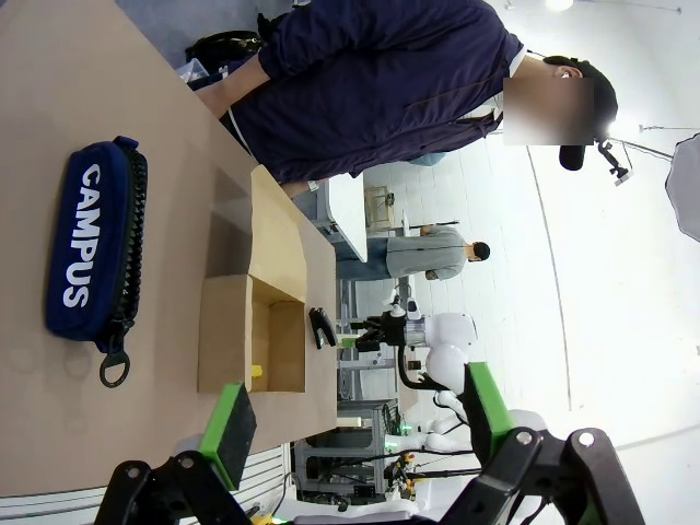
| the spot at pixel x=440, y=284 distance from viewpoint (m) | 4.28 |
| the spot at pixel x=372, y=301 range from camera (m) | 4.36 |
| distance camera to the spot at pixel x=520, y=334 (m) | 3.89 |
| distance from camera to the spot at pixel x=319, y=22 (m) | 0.64 |
| the spot at pixel x=482, y=201 or the spot at pixel x=53, y=114 in front | spot at pixel x=53, y=114 |
| d(the spot at pixel x=440, y=284, the spot at pixel x=372, y=301) (m) | 0.77 |
| depth to the spot at pixel x=532, y=33 (m) | 4.16 |
| the spot at pixel x=532, y=33 distance from the spot at pixel x=53, y=114 (m) | 5.52 |
